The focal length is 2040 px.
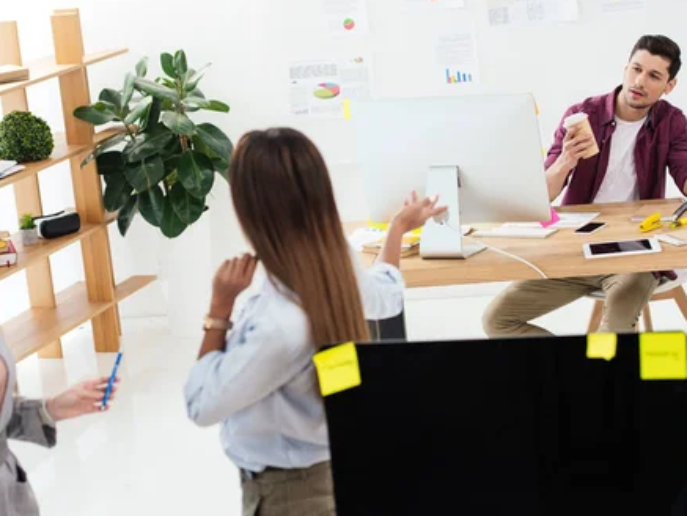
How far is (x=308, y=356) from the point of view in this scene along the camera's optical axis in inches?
138

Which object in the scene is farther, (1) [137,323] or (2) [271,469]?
(1) [137,323]

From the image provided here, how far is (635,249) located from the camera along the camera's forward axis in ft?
19.3

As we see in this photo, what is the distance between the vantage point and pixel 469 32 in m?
9.05

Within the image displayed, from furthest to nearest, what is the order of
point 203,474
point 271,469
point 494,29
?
point 494,29
point 203,474
point 271,469

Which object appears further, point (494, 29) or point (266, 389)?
point (494, 29)

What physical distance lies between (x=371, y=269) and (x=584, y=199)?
10.7 feet

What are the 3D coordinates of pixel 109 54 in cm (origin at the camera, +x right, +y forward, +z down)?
(-101, 879, -88)

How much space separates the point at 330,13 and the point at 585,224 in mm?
3018

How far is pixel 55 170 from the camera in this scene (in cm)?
962

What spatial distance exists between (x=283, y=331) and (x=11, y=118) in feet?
15.9

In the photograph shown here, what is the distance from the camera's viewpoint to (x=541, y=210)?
6014 mm

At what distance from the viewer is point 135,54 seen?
9.33 meters

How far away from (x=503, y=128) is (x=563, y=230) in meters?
0.65

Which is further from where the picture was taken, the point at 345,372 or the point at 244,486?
the point at 244,486

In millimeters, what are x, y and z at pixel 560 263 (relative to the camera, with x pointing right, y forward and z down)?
(623, 5856, 16)

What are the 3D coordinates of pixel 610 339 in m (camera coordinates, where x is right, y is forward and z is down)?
(0.37, 2.83, 0.11)

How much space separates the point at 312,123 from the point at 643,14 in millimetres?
1576

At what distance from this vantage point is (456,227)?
5964mm

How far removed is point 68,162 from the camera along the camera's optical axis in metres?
9.41

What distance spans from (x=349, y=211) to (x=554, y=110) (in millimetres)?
1145

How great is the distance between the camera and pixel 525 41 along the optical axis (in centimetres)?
902

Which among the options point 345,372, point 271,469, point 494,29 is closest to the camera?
point 345,372
